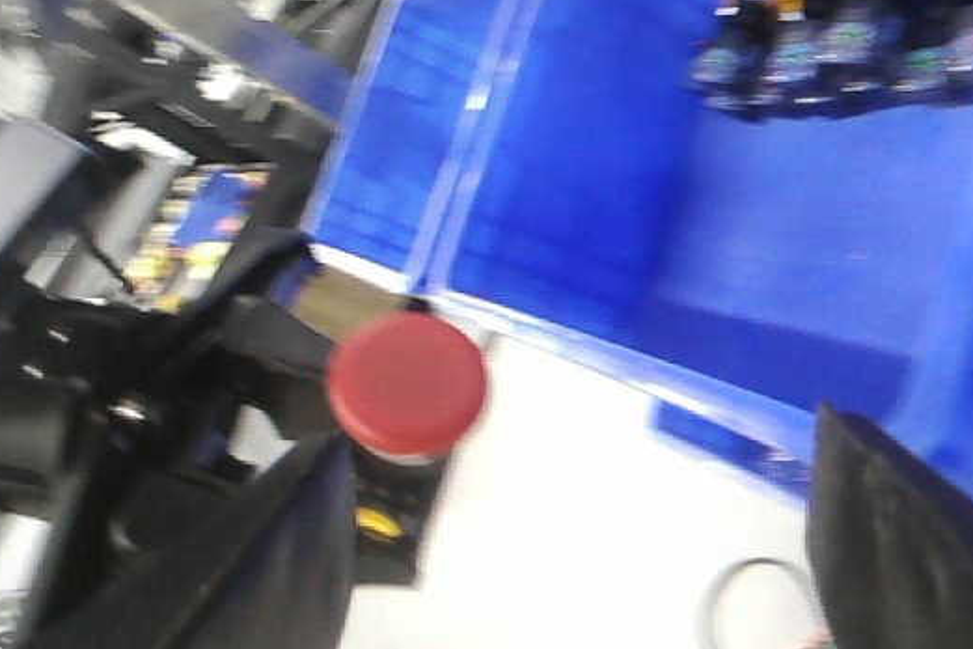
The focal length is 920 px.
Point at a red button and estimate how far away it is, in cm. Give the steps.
Location: (409, 373)
Opposite edges: (327, 384), (485, 384)
Span in the image = 485 - 327 = 158 px
True span ≈ 3.7 cm
Depth = focal length × true span / span in the image = 920 × 3.7 / 158 = 21.5 cm
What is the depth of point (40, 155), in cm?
24.8
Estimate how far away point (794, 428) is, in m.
0.293
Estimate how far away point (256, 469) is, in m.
0.285
